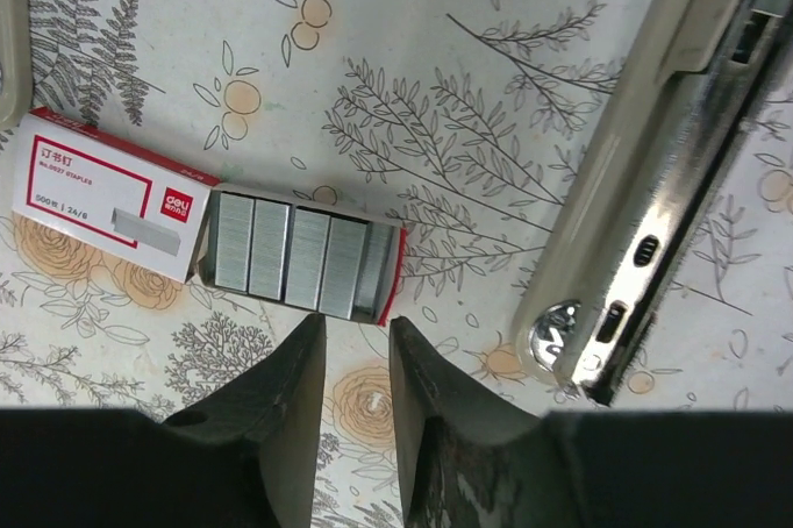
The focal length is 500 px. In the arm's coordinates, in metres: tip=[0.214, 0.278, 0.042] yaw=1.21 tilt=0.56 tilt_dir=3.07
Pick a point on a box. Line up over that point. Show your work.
Box: at (102, 190)
Spot straight below the gripper: (371, 292)
Gap right in the picture ≈ -0.093 m
Gap up in the picture ≈ 0.035 m
Picture right, in the arm's axes = (cos(yaw), sin(yaw)) = (cos(1.21), sin(1.21)) = (0.353, 0.936)
Picture up, in the arm's axes = (-sin(yaw), cos(yaw)) = (-0.936, 0.353)
Move = gap right × picture right + gap up × picture up = -0.093 × (0.353, 0.936) + 0.035 × (-0.936, 0.353) = (-0.066, -0.075) m
Target = tip + move = (0.214, 0.278) + (-0.066, -0.075) = (0.148, 0.203) m
Distance to move = √((-0.066)² + (-0.075)²) = 0.100 m
Lined up before moving (within 0.02 m)? 0.100 ≥ 0.02, so no
